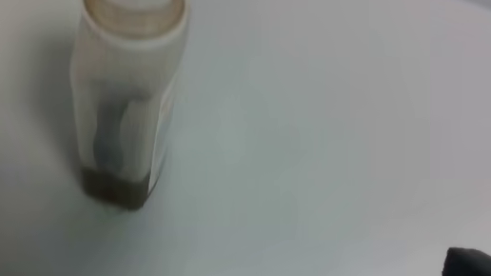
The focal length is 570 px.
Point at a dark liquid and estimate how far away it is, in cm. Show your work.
Location: (103, 187)
Edge pixels: (84, 187), (148, 193)
Apparent span = √((148 - 84)² + (193 - 187)²) = 64 px
Actual span ≈ 3.7 cm
Depth = focal length × actual span / apparent span = 570 × 3.7 / 64 = 33.0 cm
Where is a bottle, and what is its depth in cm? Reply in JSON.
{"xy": [130, 42], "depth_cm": 20.7}
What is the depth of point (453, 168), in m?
0.38
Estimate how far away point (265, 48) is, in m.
0.41
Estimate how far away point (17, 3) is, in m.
0.40
